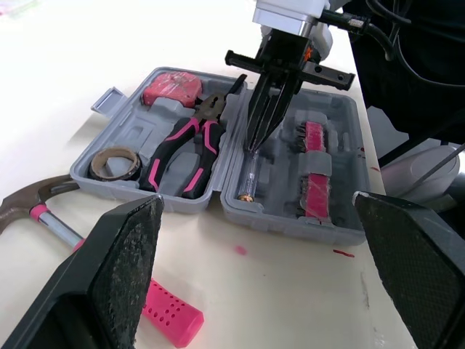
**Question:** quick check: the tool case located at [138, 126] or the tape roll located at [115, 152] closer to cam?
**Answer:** The tape roll

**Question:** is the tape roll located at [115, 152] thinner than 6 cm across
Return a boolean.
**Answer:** True

